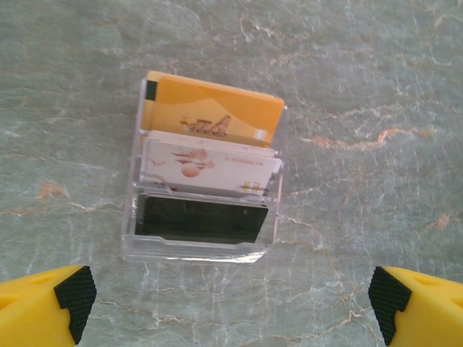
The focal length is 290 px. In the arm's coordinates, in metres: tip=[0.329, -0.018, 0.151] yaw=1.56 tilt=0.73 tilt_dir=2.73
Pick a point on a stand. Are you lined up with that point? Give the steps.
Stand: pixel (194, 252)
Spot straight below the gripper: (176, 254)
Error right in the picture ≈ 0.015 m
Error up in the picture ≈ 0.001 m
Picture right, in the arm's axes = (cos(yaw), sin(yaw)) = (cos(1.56), sin(1.56)) = (0.011, 1.000)
Picture up, in the arm's axes = (-sin(yaw), cos(yaw)) = (-1.000, 0.011)
Move = error right * picture right + error up * picture up = 0.015 * (0.011, 1.000) + 0.001 * (-1.000, 0.011) = (-0.001, 0.015) m
Goal = tip + move = (0.329, -0.018) + (-0.001, 0.015) = (0.328, -0.003) m
Distance to move = sqrt((-0.001)^2 + 0.015^2) = 0.015 m
Lined up (within 0.02 m)? 0.015 < 0.02, so yes
